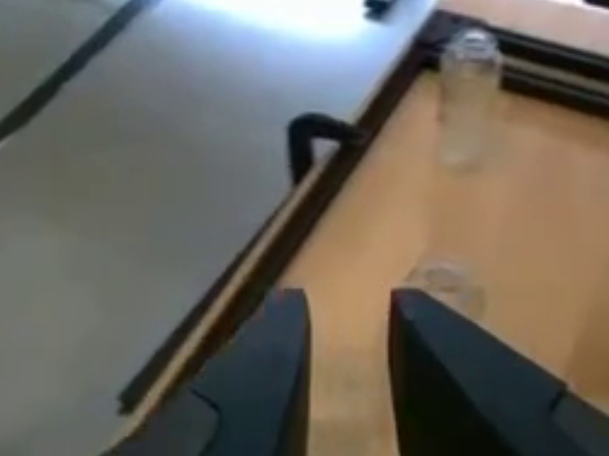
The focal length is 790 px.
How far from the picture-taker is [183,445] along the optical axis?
0.063 meters

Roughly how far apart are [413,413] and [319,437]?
0.477m

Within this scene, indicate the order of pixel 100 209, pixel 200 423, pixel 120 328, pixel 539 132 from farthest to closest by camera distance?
pixel 100 209 > pixel 120 328 > pixel 539 132 > pixel 200 423

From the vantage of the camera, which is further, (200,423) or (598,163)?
(598,163)

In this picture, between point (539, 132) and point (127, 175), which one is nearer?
point (539, 132)

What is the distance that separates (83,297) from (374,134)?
1.112 metres

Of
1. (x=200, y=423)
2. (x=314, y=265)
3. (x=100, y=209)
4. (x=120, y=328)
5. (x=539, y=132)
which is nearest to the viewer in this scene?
(x=200, y=423)

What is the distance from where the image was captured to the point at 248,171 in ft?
6.330

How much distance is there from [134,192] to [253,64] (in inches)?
21.22

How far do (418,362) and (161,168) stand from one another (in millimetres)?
1913

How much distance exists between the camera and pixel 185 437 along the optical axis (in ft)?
0.212

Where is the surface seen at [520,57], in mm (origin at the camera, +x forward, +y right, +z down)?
(845, 231, -185)

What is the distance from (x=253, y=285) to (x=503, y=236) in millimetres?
225

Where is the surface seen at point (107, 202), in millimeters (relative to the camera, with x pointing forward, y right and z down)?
(1898, -481, -63)

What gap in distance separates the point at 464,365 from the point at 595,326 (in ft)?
1.984

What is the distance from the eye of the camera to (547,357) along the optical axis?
628 mm

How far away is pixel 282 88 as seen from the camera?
211.6cm

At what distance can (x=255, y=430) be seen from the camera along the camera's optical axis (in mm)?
67

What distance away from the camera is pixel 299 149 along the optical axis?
2.583 feet

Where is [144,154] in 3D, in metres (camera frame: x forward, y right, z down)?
(1.993, -0.413, -0.191)

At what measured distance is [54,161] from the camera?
1.998 metres

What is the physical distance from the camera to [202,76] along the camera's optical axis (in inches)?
85.38
